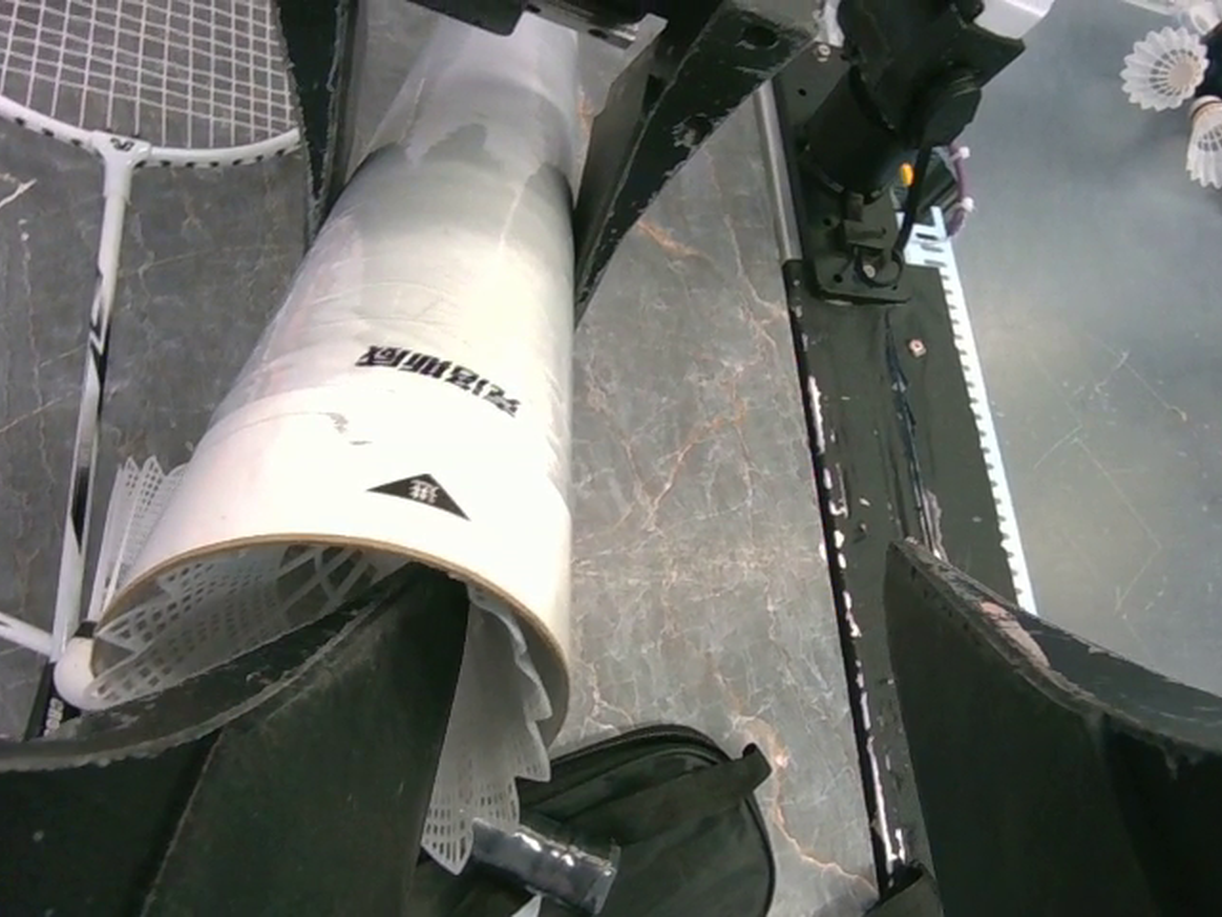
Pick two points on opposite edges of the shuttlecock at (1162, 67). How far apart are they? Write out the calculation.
Actual size ≈ 6.3 cm
Edge pixels: (1134, 46), (1193, 91)
Apparent size = sqrt((1193 - 1134)^2 + (91 - 46)^2) = 74 px
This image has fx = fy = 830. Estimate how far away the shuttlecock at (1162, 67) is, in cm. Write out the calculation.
Distance = focal length * actual size / apparent size = 830 * 6.3 / 74 = 70.7 cm
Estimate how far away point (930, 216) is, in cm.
55.7
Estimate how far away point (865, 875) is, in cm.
38.9
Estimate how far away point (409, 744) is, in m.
0.115
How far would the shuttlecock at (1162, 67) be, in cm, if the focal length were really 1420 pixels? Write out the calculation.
Distance = focal length * actual size / apparent size = 1420 * 6.3 / 74 = 120.9 cm
